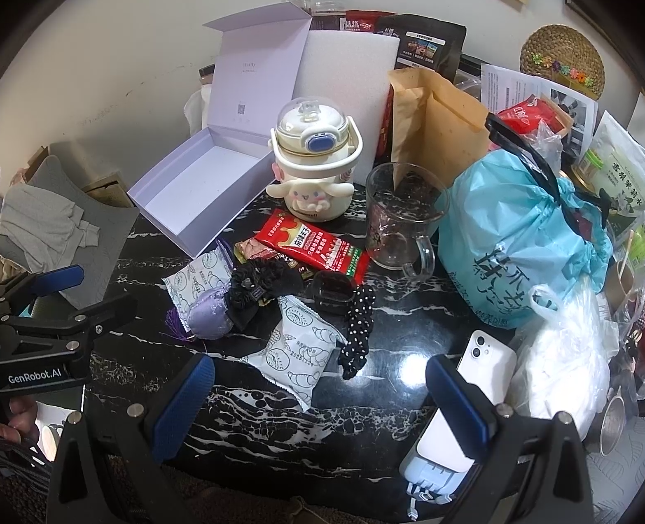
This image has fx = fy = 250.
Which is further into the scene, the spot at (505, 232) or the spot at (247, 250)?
the spot at (247, 250)
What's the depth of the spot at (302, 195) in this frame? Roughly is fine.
11 in
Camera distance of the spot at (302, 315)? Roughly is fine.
10 in
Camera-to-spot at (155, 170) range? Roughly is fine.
16 in
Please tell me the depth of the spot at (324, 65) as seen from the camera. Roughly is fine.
12 in
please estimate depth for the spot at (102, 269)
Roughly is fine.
27 in
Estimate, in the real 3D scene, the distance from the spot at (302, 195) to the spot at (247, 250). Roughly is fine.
4 in
